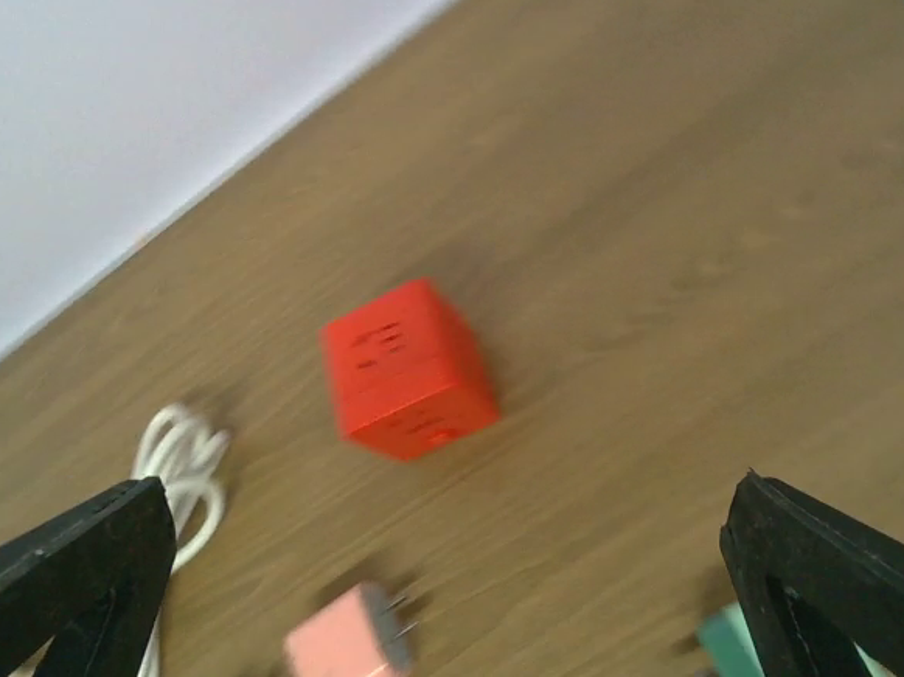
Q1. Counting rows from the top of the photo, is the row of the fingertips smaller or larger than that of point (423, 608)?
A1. Smaller.

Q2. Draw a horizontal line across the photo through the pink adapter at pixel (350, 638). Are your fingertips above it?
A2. Yes.

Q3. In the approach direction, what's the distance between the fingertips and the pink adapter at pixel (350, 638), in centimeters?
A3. 9.8 cm.

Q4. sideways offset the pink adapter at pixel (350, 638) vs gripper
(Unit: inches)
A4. Left by 1.7 in.

